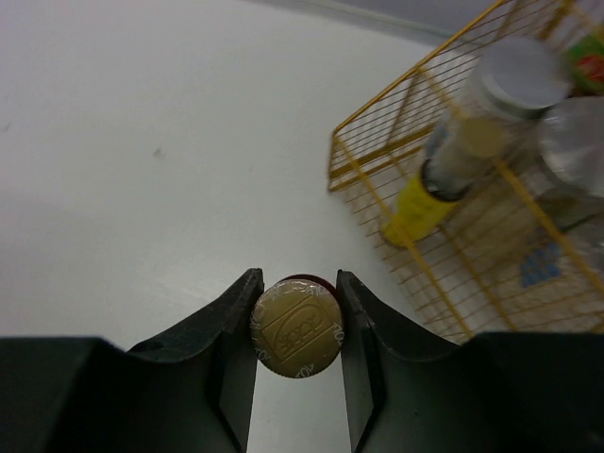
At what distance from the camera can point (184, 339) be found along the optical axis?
80mm

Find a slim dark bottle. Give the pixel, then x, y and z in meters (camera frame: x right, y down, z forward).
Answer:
(295, 327), at (-0.001, 0.030, 0.110)

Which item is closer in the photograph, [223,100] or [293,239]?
[293,239]

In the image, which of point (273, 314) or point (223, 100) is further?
point (223, 100)

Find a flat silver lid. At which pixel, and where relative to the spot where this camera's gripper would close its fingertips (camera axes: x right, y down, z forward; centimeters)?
(514, 71), offset (13.6, -11.8, 8.2)

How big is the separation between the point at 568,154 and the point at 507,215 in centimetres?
6.6

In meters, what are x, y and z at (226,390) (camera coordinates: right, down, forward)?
(-0.017, 0.038, 0.085)

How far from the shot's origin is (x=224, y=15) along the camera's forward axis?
1.628 ft

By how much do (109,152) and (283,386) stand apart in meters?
0.32

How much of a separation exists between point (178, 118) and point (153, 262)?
0.18m

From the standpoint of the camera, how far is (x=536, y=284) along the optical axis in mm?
277

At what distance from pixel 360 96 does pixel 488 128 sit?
0.26m

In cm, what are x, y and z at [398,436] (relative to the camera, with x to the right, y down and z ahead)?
(1.7, 3.5, 6.2)

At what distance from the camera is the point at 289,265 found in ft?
1.24

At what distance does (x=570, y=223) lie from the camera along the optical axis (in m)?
0.23

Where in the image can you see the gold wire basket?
(377, 142)

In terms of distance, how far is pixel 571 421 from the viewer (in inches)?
1.14

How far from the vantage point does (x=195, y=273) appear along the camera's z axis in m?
0.38

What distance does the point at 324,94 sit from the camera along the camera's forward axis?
45.1 centimetres

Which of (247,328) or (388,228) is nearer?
(247,328)
